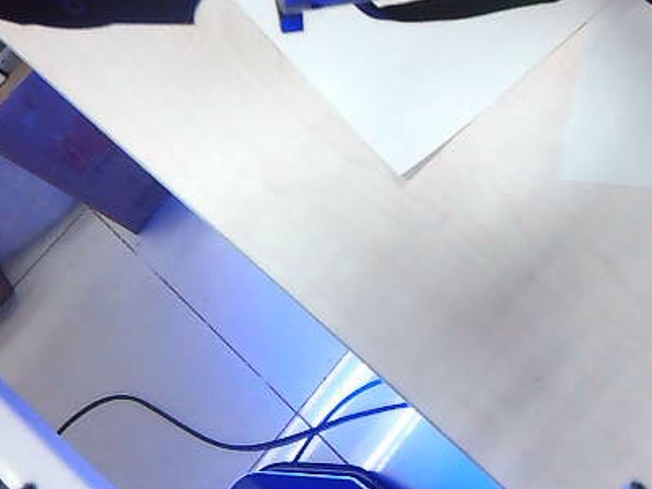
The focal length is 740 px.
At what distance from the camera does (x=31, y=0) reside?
17.2 cm

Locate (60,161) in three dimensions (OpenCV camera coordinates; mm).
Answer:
(-427, -136, 1249)

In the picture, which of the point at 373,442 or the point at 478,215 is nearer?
the point at 478,215

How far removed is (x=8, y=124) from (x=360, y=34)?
0.93m

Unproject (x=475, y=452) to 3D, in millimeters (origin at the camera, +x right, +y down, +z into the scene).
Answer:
(56, 77, 275)

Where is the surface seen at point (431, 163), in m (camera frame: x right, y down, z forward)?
(0.047, -0.036, 0.326)

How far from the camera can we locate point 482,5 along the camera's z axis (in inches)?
8.29

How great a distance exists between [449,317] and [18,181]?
3.837 ft

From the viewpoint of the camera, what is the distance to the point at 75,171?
127.5 centimetres

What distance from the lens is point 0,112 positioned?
3.715 ft

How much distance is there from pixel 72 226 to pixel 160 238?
0.674 ft

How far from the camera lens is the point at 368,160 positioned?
34.0 cm

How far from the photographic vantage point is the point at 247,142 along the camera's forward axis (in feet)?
1.22

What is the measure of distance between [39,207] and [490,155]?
121.4 cm

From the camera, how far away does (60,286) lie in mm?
1436

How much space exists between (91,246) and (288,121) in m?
1.16

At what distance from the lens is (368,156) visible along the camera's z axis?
0.34 metres

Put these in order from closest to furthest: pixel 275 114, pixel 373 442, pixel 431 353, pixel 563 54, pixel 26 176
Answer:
pixel 431 353
pixel 563 54
pixel 275 114
pixel 373 442
pixel 26 176

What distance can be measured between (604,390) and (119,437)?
1.13 meters

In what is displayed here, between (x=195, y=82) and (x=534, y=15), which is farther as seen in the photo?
(x=195, y=82)

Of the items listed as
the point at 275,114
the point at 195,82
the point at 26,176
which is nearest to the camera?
the point at 275,114

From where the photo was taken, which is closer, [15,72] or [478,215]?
[478,215]

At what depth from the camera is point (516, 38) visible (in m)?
0.33
